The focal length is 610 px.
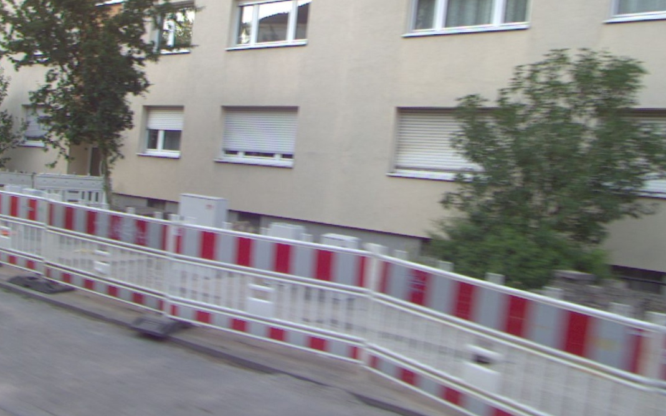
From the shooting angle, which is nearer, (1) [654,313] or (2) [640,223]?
(1) [654,313]

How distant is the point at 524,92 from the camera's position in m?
10.2

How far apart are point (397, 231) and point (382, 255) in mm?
1419

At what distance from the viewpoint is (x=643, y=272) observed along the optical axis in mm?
10660

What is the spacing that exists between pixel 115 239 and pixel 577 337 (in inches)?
179

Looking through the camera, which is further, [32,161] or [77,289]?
[32,161]

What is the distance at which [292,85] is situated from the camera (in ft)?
47.1

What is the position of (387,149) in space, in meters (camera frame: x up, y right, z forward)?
(1.19, 1.12, 12.97)

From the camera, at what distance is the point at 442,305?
14.9 ft

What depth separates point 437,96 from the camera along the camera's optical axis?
1242 cm

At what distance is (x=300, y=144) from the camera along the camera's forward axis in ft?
46.4

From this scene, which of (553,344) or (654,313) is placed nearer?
(553,344)

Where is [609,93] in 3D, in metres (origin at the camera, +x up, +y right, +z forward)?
(1.48, 3.70, 8.63)

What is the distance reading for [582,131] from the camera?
389 inches

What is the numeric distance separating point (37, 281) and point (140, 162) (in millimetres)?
10398

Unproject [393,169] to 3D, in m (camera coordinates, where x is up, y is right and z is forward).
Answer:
(0.78, 1.24, 13.04)

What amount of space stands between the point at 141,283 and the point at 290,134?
643cm

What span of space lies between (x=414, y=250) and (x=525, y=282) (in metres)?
3.70

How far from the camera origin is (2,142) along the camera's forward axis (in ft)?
64.7

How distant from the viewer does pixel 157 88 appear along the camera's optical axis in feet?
55.3

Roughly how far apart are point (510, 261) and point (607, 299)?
4.34 ft

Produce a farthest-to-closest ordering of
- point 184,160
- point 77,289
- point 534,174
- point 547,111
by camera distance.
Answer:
1. point 184,160
2. point 547,111
3. point 534,174
4. point 77,289

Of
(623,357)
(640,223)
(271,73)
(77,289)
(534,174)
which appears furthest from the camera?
(271,73)
